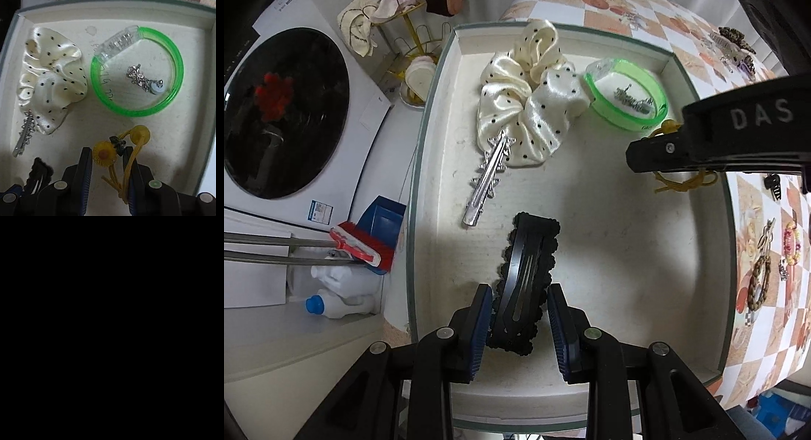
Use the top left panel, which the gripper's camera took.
Operator: What's the z-distance of the cream polka-dot satin scrunchie at 50,79 from the camera in mm? Return JSON.
Robot: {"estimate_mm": 125}
Operator: If I'm looking through this camera, how far away is the spot at 82,198 in mm? Return JSON.
Robot: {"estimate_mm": 72}
Operator: Work out whether the spot at 116,3 or the spot at 165,197 is the more distant one. Return JSON.
Robot: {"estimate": "spot at 116,3"}
Operator: Determine whether the spot at 206,77 is located at a distance greater than 170 mm from the camera. Return JSON.
Robot: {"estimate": false}
Operator: How much distance separates the camera from the spot at 212,22 in mm? Return JSON.
Robot: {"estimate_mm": 110}
